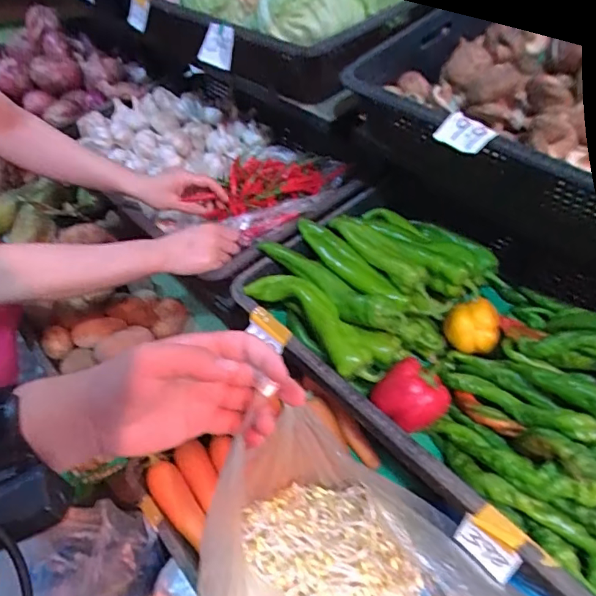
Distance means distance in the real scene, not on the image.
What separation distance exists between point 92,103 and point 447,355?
0.93 m

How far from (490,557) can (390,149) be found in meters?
0.51

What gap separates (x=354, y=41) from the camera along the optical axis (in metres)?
0.65

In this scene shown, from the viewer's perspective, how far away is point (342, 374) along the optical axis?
0.56 metres

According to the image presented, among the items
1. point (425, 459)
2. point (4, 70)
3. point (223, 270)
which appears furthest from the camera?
point (4, 70)

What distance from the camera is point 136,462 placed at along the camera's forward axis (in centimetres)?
73.2

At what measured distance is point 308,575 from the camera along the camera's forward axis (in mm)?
530

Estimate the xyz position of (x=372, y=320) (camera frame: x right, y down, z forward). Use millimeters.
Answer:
(91, 27, 579)

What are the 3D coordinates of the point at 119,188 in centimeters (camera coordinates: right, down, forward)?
(-26.7, -16.4, 71.1)

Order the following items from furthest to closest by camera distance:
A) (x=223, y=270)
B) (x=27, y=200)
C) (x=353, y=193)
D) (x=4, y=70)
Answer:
(x=4, y=70) > (x=27, y=200) > (x=353, y=193) > (x=223, y=270)

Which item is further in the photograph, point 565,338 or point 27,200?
point 27,200

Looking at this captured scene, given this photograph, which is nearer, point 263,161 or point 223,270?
point 223,270

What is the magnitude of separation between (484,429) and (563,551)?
0.13 m

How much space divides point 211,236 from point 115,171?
6.60 inches

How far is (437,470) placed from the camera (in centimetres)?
49.1

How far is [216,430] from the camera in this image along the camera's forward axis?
368 millimetres

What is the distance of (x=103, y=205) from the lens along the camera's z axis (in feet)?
3.48

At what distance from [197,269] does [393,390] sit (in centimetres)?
32.4

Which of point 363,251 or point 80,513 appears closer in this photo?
point 363,251

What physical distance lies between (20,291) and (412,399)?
457mm

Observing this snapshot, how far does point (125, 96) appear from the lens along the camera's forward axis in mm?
968

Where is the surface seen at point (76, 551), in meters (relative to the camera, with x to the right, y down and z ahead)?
(-0.498, 0.568, 1.071)

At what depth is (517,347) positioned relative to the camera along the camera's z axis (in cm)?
55.3
